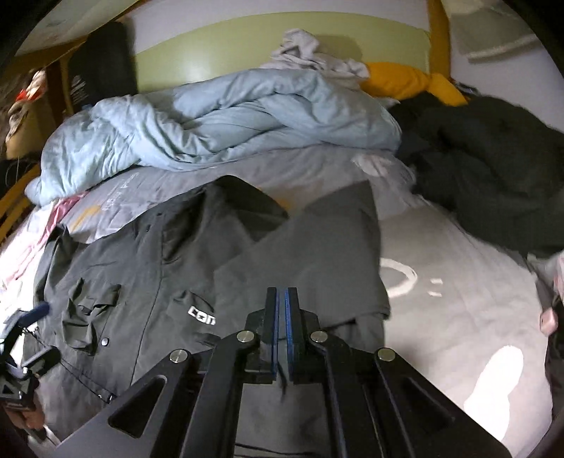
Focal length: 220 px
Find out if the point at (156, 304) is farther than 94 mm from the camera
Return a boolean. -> True
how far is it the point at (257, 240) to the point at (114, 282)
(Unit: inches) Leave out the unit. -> 10.2
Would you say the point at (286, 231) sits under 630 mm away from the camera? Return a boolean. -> True
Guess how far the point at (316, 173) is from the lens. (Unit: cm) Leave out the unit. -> 48.3
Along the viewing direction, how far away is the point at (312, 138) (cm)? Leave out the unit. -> 59.5
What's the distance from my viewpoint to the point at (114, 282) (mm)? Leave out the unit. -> 280
